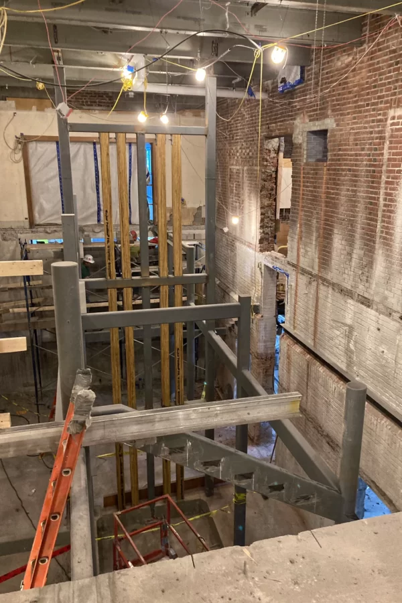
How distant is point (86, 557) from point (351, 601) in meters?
1.00

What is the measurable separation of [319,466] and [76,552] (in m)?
1.82

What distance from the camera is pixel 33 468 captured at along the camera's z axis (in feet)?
25.7

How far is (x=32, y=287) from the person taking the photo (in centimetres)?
973

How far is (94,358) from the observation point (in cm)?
1091

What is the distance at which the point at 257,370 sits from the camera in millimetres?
8859

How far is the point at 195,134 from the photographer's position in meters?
5.25

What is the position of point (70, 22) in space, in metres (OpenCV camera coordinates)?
(-1.30, -2.76, 4.45)

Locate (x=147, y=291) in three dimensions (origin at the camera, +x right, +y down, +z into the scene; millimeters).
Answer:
(-690, -124, 5754)

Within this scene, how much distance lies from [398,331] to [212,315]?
6.43 ft

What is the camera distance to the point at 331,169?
5859 millimetres

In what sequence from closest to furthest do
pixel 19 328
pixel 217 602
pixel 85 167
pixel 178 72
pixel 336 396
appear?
pixel 217 602 → pixel 336 396 → pixel 178 72 → pixel 19 328 → pixel 85 167

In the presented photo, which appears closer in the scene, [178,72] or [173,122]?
[178,72]

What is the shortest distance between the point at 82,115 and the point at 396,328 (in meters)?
8.95

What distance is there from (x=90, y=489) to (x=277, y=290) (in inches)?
360

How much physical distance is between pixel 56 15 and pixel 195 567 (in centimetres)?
465

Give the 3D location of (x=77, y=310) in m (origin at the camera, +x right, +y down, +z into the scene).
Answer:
(-0.66, 0.05, 2.40)

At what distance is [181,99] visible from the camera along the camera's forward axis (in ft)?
34.4

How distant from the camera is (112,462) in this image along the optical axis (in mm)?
8078

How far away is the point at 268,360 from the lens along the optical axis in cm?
881

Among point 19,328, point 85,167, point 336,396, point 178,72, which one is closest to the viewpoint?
point 336,396

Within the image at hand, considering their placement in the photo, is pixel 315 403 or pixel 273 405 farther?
pixel 315 403

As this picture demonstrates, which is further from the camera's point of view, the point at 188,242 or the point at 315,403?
the point at 188,242
